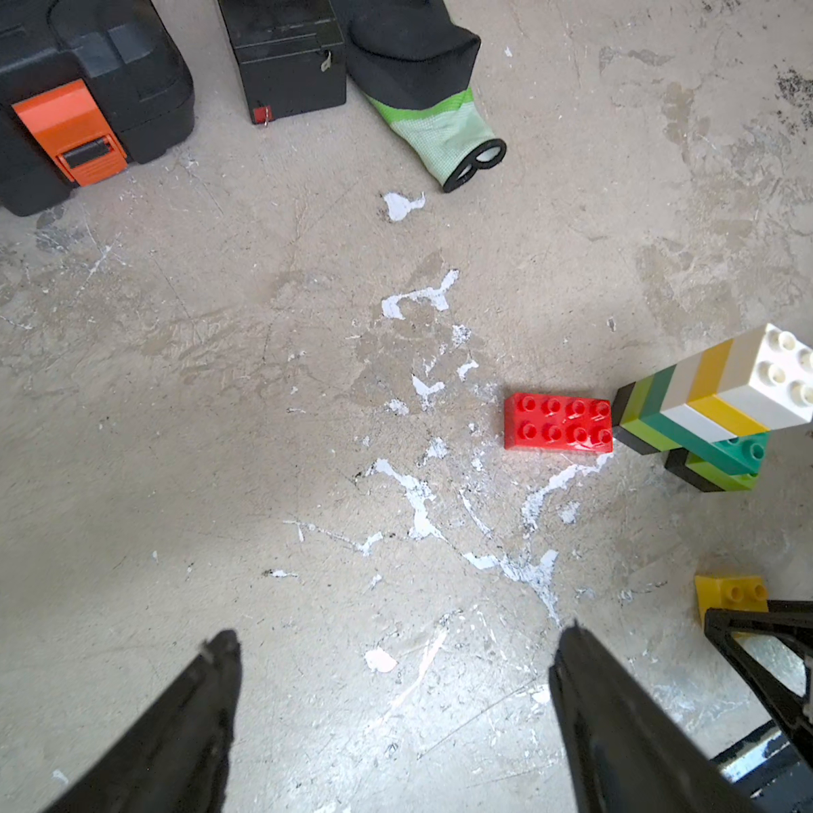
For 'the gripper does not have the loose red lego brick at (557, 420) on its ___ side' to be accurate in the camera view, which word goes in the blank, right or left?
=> Left
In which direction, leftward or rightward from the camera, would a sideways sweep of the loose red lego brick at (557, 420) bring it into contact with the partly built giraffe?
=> Rightward
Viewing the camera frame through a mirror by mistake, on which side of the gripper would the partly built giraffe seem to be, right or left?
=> Left
